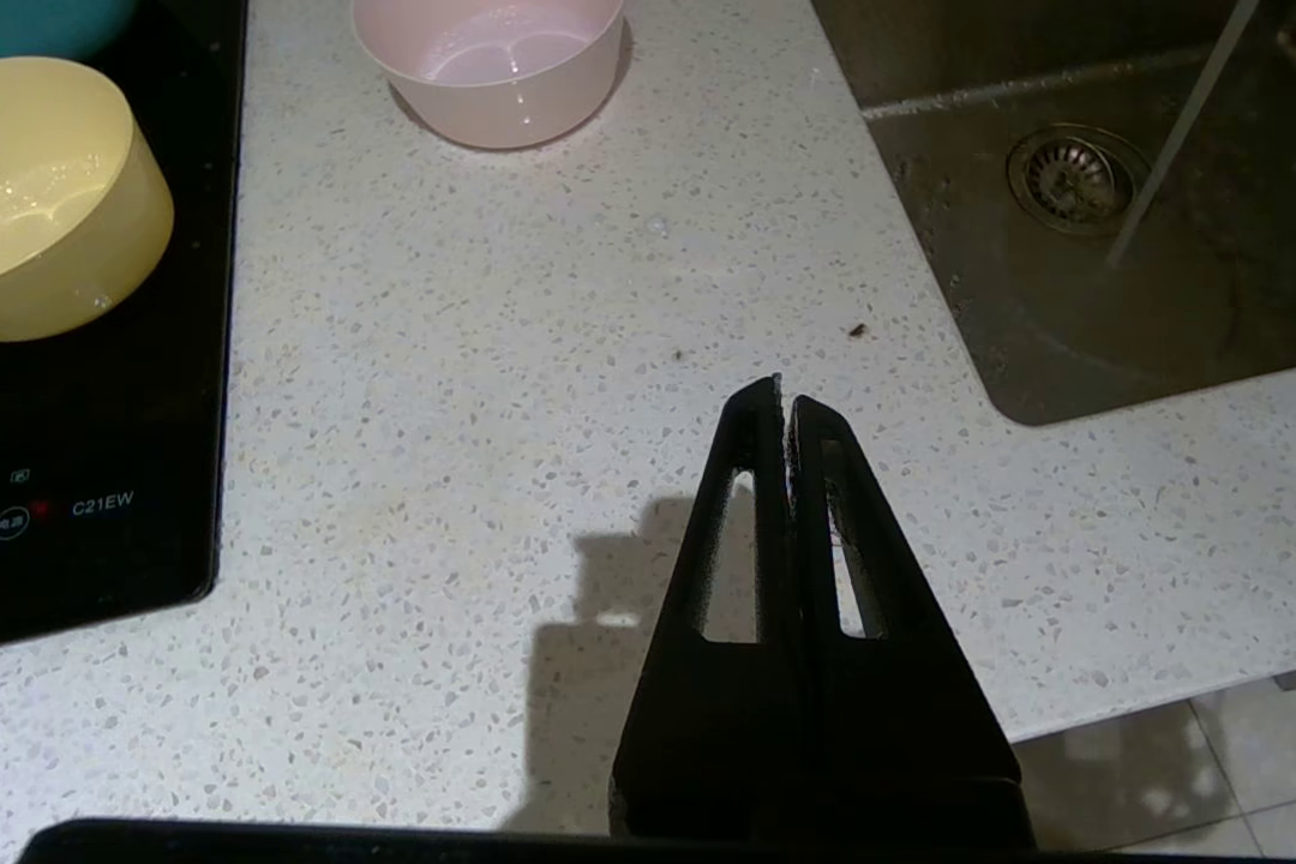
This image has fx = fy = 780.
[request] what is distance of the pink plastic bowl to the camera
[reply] 40.1 centimetres
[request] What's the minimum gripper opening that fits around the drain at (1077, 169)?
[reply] 10.3 centimetres
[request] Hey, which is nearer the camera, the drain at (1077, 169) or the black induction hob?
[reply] The black induction hob
